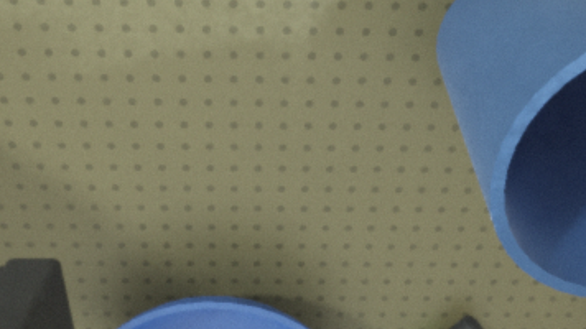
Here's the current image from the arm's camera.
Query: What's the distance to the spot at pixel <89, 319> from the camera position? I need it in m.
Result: 0.265
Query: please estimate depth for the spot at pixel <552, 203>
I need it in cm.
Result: 17.7
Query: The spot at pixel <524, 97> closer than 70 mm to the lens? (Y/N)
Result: N
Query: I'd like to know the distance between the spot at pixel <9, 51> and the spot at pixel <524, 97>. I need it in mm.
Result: 161
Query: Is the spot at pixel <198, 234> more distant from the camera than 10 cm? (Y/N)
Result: Y
